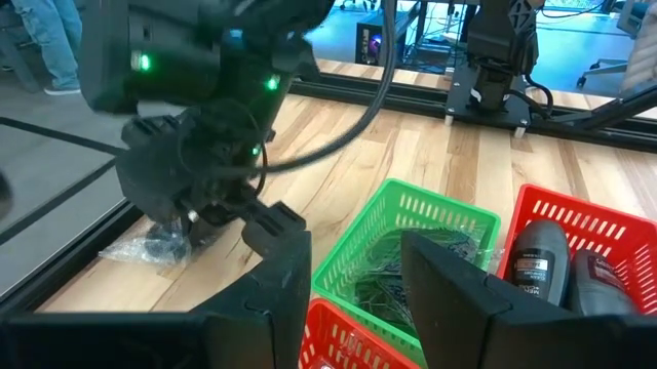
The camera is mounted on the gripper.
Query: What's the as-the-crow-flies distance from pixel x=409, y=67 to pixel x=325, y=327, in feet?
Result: approximately 8.1 ft
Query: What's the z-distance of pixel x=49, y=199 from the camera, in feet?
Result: approximately 5.6 ft
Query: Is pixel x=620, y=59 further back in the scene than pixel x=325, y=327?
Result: yes
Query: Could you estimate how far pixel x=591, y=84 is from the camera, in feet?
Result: approximately 8.1 ft
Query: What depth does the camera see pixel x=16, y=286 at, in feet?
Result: approximately 1.0 ft
